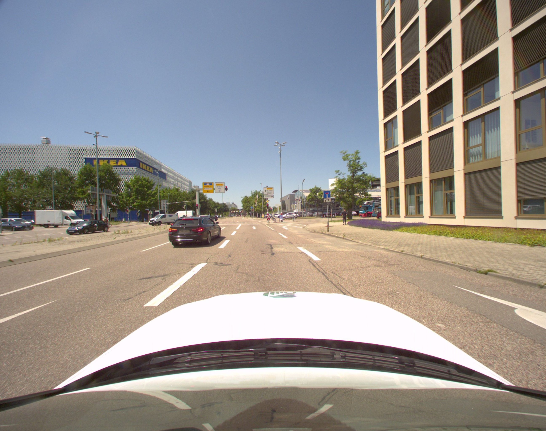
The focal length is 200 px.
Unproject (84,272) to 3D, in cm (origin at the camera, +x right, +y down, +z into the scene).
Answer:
(-550, 164, 584)

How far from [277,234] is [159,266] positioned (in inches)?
390

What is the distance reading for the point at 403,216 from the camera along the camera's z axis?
19919 mm

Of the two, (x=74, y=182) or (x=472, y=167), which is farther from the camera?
(x=74, y=182)

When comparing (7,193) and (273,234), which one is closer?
(273,234)

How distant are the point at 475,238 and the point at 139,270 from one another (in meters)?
14.0

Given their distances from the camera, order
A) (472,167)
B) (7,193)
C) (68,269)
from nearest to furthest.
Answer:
(68,269), (472,167), (7,193)

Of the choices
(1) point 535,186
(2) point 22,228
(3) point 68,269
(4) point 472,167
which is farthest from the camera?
(2) point 22,228

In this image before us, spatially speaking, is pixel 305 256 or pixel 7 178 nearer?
pixel 305 256

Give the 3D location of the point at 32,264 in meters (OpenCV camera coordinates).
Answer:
(-8.69, 1.75, 7.28)

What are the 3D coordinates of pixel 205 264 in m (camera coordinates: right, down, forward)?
(-2.23, 1.56, 6.40)

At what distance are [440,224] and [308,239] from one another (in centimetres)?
1097

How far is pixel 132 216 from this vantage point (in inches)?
3136

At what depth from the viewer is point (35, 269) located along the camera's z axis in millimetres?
6499

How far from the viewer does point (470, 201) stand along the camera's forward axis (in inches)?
551

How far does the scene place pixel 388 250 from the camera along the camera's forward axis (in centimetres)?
886

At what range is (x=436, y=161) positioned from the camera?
53.9 ft

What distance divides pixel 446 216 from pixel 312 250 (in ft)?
44.3

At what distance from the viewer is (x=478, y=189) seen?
1353cm

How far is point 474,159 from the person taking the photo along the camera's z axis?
45.7 feet

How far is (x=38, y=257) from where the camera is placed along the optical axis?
784 cm

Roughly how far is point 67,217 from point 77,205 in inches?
2140

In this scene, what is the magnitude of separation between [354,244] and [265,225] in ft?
58.9
